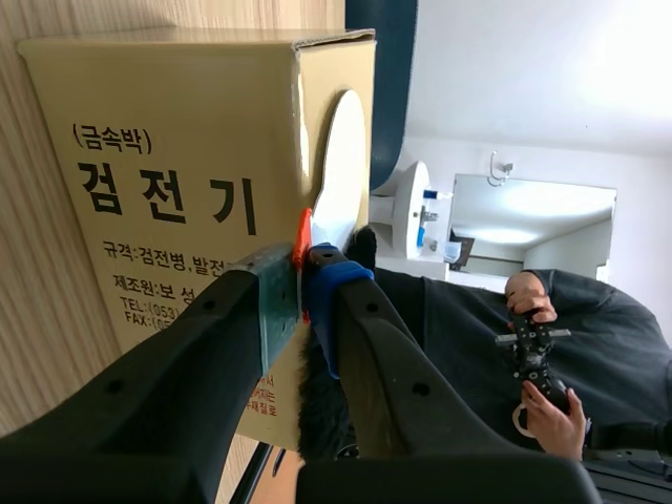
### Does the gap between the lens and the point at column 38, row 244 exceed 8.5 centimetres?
yes

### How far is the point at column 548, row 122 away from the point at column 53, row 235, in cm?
248 centimetres

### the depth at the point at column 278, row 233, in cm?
14 centimetres

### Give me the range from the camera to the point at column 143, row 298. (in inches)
7 inches

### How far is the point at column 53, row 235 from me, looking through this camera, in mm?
161 millimetres

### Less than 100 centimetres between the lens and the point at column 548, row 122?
no

